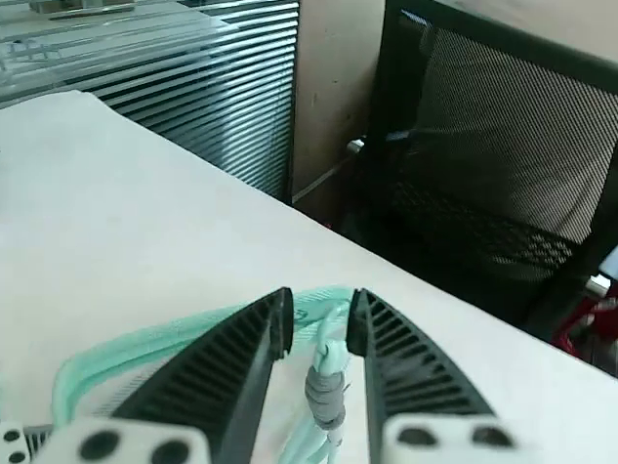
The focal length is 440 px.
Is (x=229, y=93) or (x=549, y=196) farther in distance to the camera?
(x=229, y=93)

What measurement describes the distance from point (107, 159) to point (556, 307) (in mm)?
698

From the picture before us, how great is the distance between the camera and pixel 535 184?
0.663m

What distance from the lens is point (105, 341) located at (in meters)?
0.383

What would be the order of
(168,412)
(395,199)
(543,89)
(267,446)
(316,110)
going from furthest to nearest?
(316,110) → (395,199) → (543,89) → (267,446) → (168,412)

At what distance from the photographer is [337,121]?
1.290 metres

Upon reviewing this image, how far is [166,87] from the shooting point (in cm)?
89.4

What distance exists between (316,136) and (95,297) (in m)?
0.923

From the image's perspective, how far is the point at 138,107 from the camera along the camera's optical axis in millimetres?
866

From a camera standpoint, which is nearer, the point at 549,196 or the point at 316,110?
the point at 549,196

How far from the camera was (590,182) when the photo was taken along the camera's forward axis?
0.625 meters

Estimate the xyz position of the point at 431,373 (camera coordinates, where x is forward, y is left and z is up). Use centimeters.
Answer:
(9.3, -2.6, -3.0)

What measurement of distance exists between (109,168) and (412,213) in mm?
512

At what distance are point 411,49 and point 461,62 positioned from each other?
77mm

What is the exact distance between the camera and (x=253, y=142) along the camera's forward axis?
1128mm

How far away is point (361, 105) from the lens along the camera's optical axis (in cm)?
135.0

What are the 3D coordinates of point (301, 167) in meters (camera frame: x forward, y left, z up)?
(1.266, 0.022, 0.186)

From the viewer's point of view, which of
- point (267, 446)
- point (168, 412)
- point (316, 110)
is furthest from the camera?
point (316, 110)

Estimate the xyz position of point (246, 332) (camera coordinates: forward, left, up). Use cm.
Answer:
(11.3, 1.6, -2.6)

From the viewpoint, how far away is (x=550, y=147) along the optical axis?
0.625 m

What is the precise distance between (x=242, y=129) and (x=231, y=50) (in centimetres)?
18.6

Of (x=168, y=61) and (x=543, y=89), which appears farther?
(x=168, y=61)

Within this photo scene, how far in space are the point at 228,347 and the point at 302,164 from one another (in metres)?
1.178
